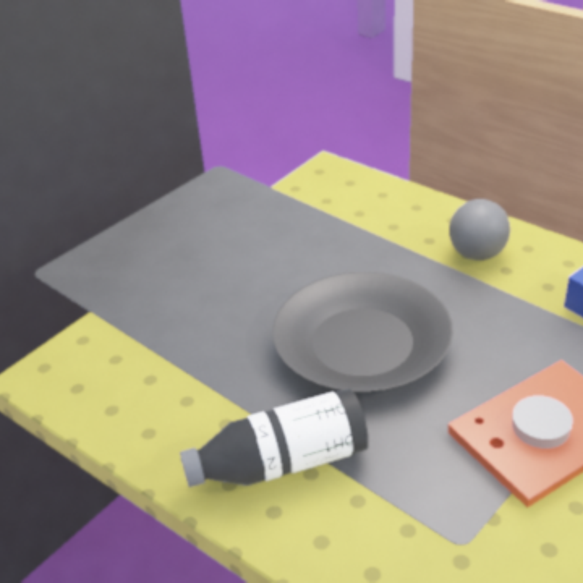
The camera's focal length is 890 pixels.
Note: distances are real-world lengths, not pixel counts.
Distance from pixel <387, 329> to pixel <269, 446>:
8.6 inches
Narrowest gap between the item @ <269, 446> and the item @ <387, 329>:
0.6 inches
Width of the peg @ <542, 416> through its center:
2.0 inches
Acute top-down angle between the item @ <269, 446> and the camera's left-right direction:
18°
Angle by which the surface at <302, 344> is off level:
26°
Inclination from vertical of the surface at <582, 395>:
90°
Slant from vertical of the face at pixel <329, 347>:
90°
